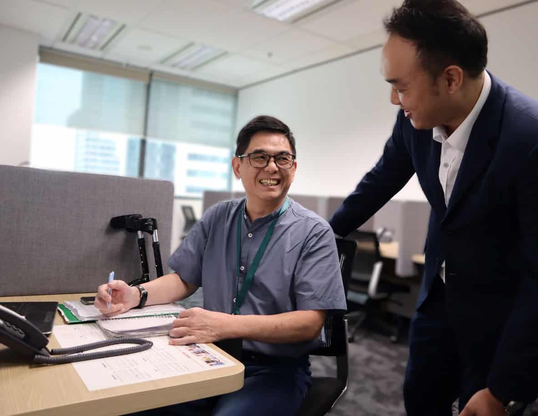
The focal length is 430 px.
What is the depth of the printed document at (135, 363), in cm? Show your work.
Endpoints: (75, 370), (234, 362)
Physical size ≈ 31.3 cm
Size in pixels = √((234 - 75)² + (370 - 362)²) = 159 px
Depth = focal length · physical size / size in pixels = 430 · 31.3 / 159 = 84.6 cm
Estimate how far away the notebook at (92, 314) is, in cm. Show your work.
Endpoints: (58, 310), (182, 310)
Physical size ≈ 34.2 cm
Size in pixels = 182 - 58 = 124 px
Depth = focal length · physical size / size in pixels = 430 · 34.2 / 124 = 118.6 cm
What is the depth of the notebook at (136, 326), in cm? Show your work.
Endpoints: (96, 323), (176, 318)
Physical size ≈ 18.9 cm
Size in pixels = √((176 - 96)² + (323 - 318)²) = 80 px
Depth = focal length · physical size / size in pixels = 430 · 18.9 / 80 = 101.6 cm
